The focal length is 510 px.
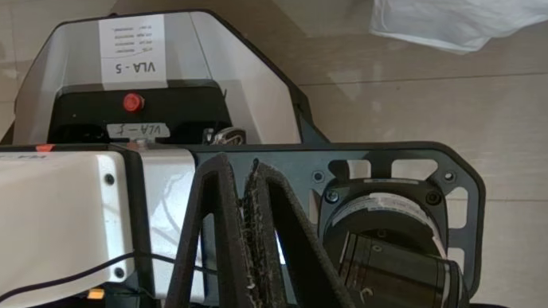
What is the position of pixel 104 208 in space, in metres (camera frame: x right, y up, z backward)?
(-0.165, -0.052, -0.477)

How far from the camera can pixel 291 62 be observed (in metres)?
0.952

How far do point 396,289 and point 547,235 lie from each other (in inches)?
29.04

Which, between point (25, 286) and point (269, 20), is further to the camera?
point (269, 20)

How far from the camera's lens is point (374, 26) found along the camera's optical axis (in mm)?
710

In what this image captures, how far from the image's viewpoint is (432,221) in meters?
0.389

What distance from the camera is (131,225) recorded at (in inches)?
19.29

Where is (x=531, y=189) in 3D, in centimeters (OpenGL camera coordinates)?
(41.3, -6.0, -90.1)

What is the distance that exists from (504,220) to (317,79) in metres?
0.396

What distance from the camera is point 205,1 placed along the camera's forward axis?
965 millimetres

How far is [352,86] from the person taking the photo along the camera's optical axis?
93.7 cm

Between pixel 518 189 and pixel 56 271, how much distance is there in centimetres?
76.6

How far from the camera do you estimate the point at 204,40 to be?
70.2cm

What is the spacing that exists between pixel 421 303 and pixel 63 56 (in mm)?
658

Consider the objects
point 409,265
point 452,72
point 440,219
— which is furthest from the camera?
point 452,72

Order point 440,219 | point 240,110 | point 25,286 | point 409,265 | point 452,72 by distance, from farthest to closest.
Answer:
point 452,72 → point 240,110 → point 440,219 → point 25,286 → point 409,265

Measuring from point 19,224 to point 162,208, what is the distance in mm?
131

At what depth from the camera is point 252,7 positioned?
0.949 meters

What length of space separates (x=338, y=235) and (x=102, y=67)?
1.718 feet

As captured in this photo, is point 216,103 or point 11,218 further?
point 216,103

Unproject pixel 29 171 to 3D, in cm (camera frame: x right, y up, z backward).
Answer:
(-20.2, -1.3, -39.9)

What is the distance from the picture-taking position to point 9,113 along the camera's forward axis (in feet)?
3.602

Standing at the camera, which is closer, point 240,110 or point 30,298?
point 30,298
